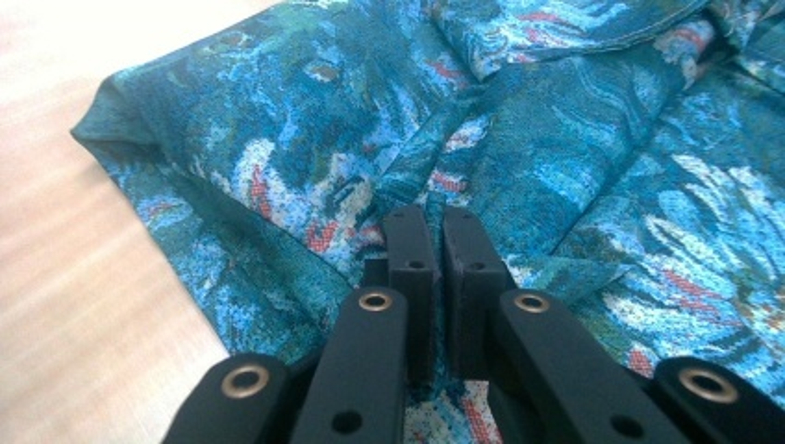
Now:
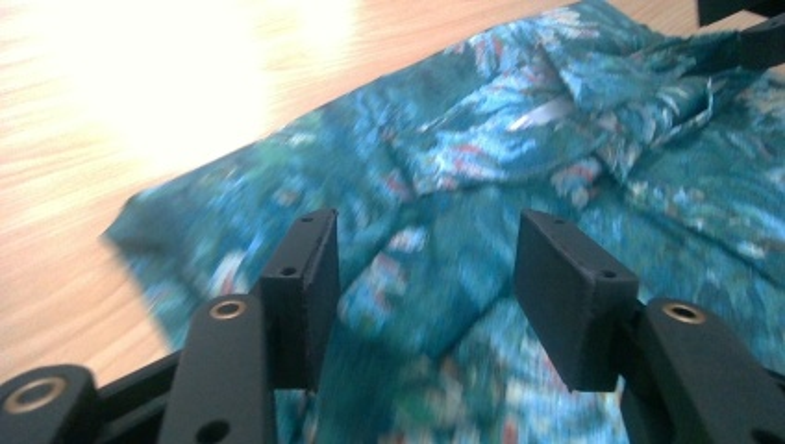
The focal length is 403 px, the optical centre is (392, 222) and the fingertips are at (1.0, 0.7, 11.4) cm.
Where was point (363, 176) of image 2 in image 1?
[407, 60]
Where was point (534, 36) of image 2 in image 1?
out of view
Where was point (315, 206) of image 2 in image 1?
[358, 87]
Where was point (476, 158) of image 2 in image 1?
[553, 27]
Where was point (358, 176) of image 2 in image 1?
[401, 59]
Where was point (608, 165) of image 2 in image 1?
[723, 26]
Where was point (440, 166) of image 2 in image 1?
[508, 40]
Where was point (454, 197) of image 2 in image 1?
[528, 74]
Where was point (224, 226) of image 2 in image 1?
[241, 107]
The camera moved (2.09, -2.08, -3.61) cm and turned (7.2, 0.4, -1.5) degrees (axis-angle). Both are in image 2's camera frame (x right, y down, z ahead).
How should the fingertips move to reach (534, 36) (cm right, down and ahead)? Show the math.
Same point in image 1: out of view, so can't triangulate
Estimated depth ≈ 26.4 cm
Right of the camera ≈ 9.4 cm
Down from the camera ≈ -12.3 cm
From the fingertips = (right, down, depth) - fingertips = (9.4, -12.3, 26.4) - (1.0, 0.7, 11.4) = (8.4, -13.0, 15.0) cm
Between the fingers? no
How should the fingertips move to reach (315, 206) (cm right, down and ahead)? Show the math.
Same point in image 1: (358, 87)
Lens distortion: small
Without the rotation = (358, 87) rotated by (-7.2, -0.4, 1.5) degrees = (359, 140)
Shift in y = 140 - 206 = -66 px
Pixels from centre = 140 - 222 = -82 px
Depth = (focal length × move down - pixels from centre × move ahead) / shift = (403 × (-2.08) - (-82) × (-3.61)) / (-66) = (-838.24 - 296.02) / (-66) = -1134.26 / (-66) = 17.2 cm
Right of the camera = (x - centre x) × depth / focal length = (315 - 392) × 17.2 / 403 = -3.3 cm
Down from the camera = (y - centre y) × depth / focal length = (206 - 222) × 17.2 / 403 = -0.7 cm
From the fingertips = (right, down, depth) - fingertips = (-3.3, -0.7, 17.2) - (1.0, 0.7, 11.4) = (-4.3, -1.4, 5.8) cm
Between the fingers? no
